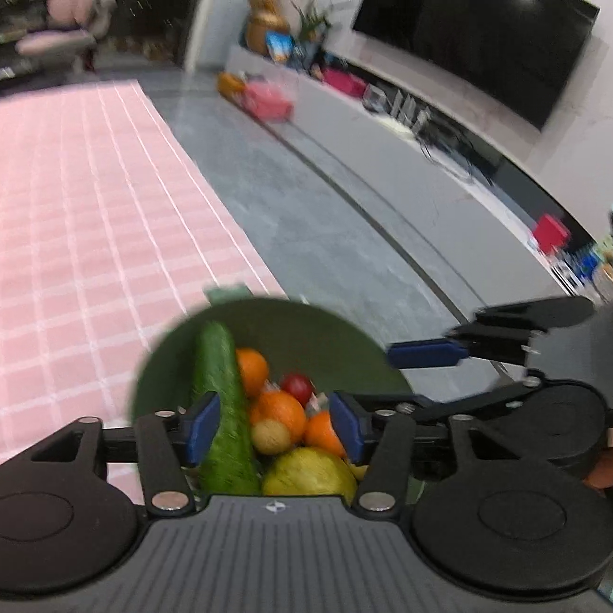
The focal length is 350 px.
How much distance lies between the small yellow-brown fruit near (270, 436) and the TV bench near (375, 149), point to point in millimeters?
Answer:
1590 millimetres.
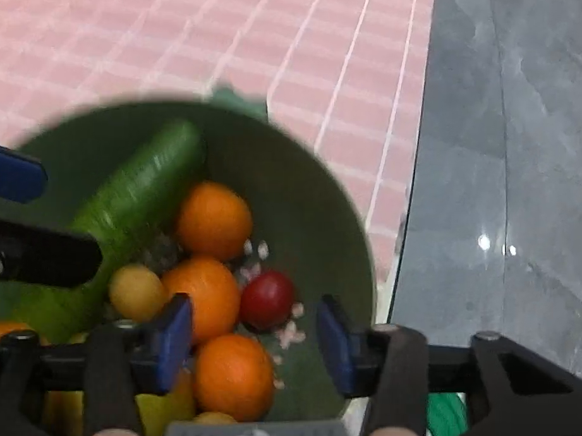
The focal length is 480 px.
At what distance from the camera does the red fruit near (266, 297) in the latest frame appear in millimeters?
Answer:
235 millimetres.
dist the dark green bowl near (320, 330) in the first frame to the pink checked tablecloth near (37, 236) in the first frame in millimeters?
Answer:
340 millimetres.
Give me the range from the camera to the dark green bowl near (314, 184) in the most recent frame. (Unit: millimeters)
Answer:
222 millimetres.
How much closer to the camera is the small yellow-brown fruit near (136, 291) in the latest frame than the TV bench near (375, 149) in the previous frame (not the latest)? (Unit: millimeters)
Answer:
1275 millimetres.
